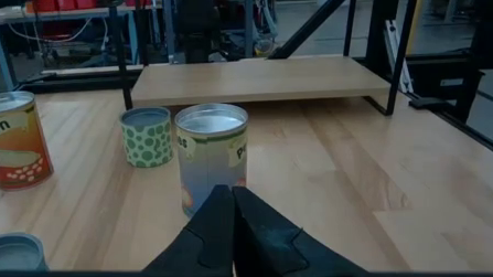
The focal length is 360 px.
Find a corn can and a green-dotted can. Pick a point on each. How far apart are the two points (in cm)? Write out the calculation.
Corn can: pixel (11, 140), depth ≈ 40.1 cm
Green-dotted can: pixel (146, 136), depth ≈ 44.0 cm
Difference across the image ≈ 14.6 cm
Depth difference = 44.0 - 40.1 = 3.9 cm
Distance = sqrt(difference across the image^2 + depth difference^2) = sqrt(14.6^2 + 3.9^2) = 15.1 cm
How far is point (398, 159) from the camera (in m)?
0.444
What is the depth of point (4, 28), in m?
4.278
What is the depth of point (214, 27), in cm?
69.0
